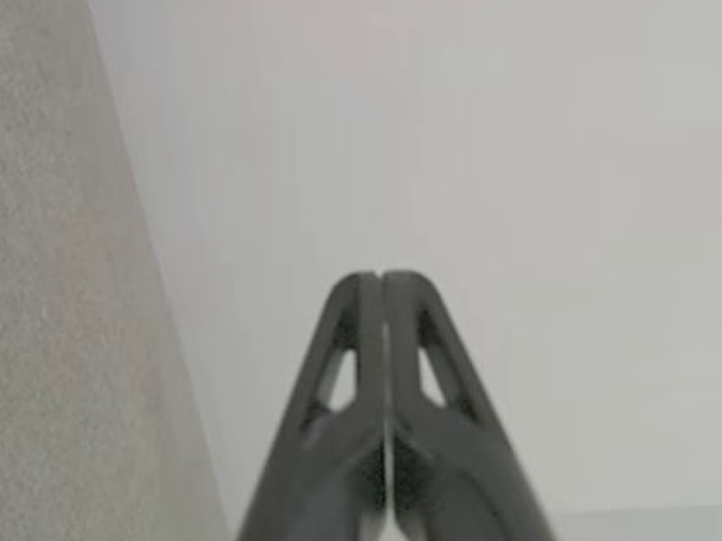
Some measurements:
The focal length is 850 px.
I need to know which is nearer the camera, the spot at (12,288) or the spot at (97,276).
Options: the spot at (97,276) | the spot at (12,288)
the spot at (12,288)
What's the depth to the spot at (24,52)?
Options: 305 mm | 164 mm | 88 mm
305 mm
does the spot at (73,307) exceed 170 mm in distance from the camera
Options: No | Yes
Yes
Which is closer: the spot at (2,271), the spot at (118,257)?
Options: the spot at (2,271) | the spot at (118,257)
the spot at (2,271)
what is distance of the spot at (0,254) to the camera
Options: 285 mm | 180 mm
285 mm
